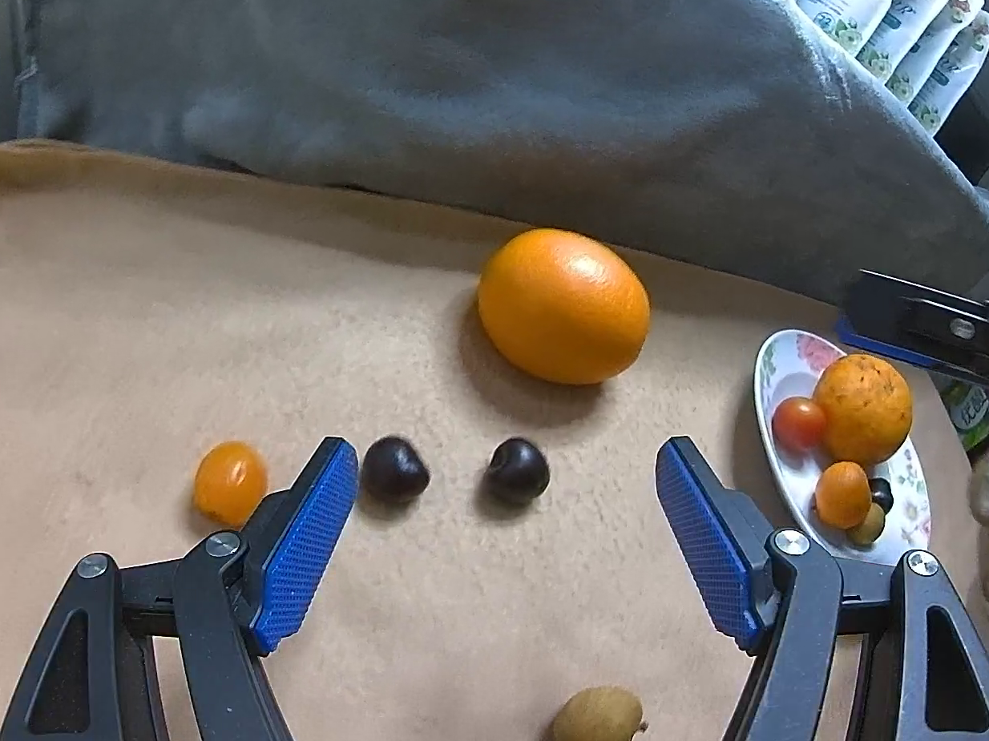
Prompt: Shove the small orange fruit @ (229, 488) away from the large orange @ (563, 307): does it go right or left in this picture? Answer in JSON.
Response: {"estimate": "left"}

Prompt: If held right in front of the wrist camera, which would block more of the view, the red tomato @ (799, 423) or the large orange @ (563, 307)? Answer in JSON.
Response: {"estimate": "the large orange"}

Prompt: In a Cartesian frame with y pointing up over the image, would subtracting the y of the large orange @ (563, 307) from the y of the red tomato @ (799, 423) give a negative or positive number? Answer in JSON.
Response: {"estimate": "negative"}

Prompt: Panning a tight window horizontally from the large orange @ (563, 307) toward the small orange fruit @ (229, 488): is that a pan to the right or left? Answer in JSON.
Response: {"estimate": "left"}

Prompt: Making a collage where they overlap and the real depth order is kept, which of the small orange fruit @ (229, 488) or the large orange @ (563, 307) goes behind? Answer in JSON.
Response: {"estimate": "the large orange"}

